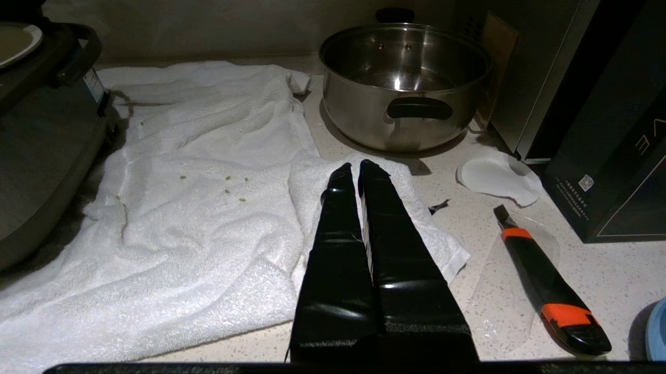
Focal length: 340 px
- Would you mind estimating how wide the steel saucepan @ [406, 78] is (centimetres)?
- about 22 centimetres
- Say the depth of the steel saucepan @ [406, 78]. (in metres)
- about 0.60 metres
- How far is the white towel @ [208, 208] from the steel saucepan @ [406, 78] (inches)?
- about 16 inches
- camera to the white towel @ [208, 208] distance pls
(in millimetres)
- about 420 millimetres
